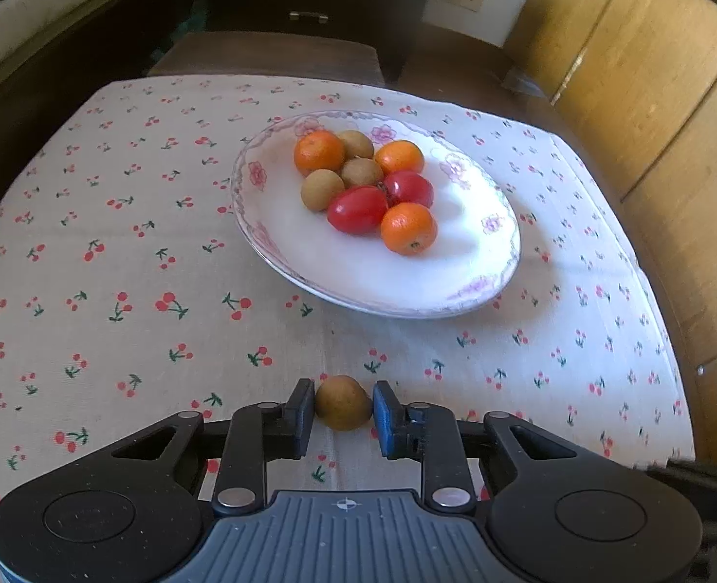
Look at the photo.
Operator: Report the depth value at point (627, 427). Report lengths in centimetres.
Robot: About 19.9cm from the camera.
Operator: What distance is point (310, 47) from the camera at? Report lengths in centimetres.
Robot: Somewhere near 39.7cm.
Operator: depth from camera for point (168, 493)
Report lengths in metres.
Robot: Close to 0.056m.
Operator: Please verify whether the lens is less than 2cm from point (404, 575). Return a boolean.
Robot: False
